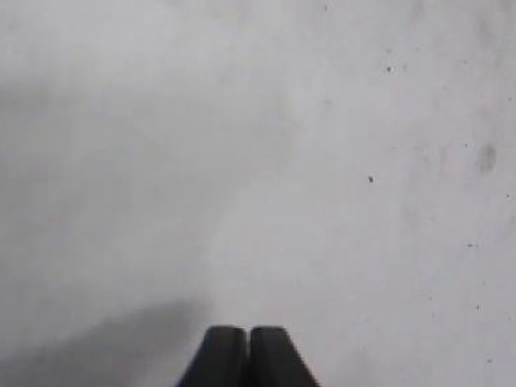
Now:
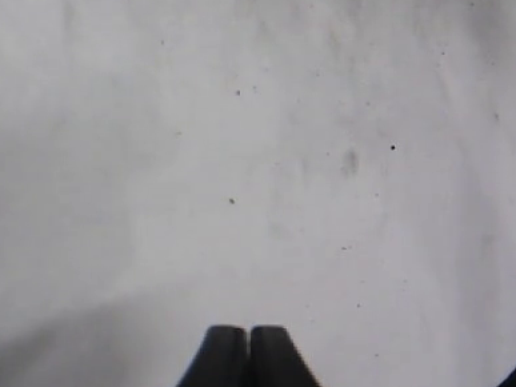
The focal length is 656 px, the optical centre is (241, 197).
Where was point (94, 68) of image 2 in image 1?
[261, 27]
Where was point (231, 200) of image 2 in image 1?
[370, 179]
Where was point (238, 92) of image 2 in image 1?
[388, 69]
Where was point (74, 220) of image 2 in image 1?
[227, 177]
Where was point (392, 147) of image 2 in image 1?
out of view
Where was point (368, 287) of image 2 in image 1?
[488, 291]
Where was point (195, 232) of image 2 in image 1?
[334, 207]
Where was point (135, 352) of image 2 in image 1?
[268, 318]
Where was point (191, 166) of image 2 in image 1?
[338, 139]
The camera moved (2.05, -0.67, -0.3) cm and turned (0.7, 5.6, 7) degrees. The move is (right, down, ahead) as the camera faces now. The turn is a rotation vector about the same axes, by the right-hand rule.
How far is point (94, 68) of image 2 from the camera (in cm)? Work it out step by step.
Match in image 1: (261, 27)
Lens distortion: small
Without the rotation = (261, 27) rotated by (-0.7, -5.6, -7) degrees = (177, 38)
Parallax in x = 177 − 94 = 83 px
Pixels from centre = 177 − 241 = -64 px
Depth = (focal length × move right − pixels from centre × move ahead) ÷ parallax = (656 × 2.05 − (-64) × (-0.3)) ÷ 83 = (1344.8 − 19.2) ÷ 83 = 1325.6 ÷ 83 = 16.0 cm
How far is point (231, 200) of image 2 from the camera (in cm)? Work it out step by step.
Match in image 1: (370, 179)
Lens distortion: small
Without the rotation = (370, 179) rotated by (-0.7, -5.6, -7) degrees = (302, 176)
Parallax in x = 302 − 231 = 71 px
Pixels from centre = 302 − 241 = 61 px
Depth = (focal length × move right − pixels from centre × move ahead) ÷ parallax = (656 × 2.05 − 61 × (-0.3)) ÷ 71 = (1344.8 − (-18.3)) ÷ 71 = 1363.1 ÷ 71 = 19.2 cm
